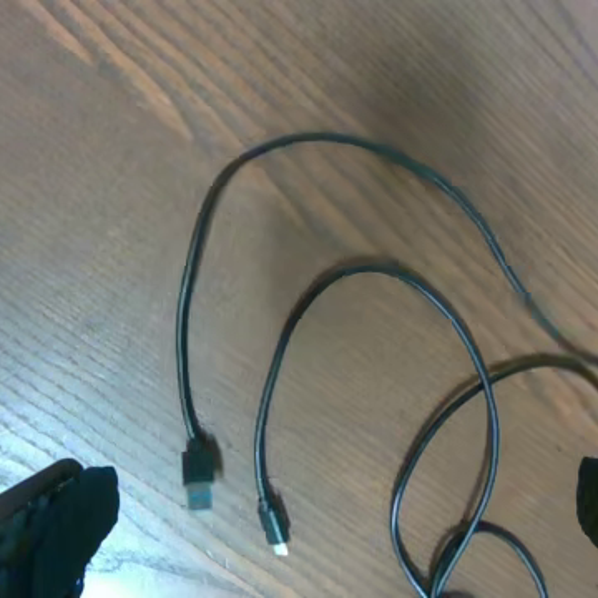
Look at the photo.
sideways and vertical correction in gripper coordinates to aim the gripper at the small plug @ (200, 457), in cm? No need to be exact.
left 8 cm and down 13 cm
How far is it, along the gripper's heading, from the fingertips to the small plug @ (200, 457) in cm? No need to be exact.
15 cm
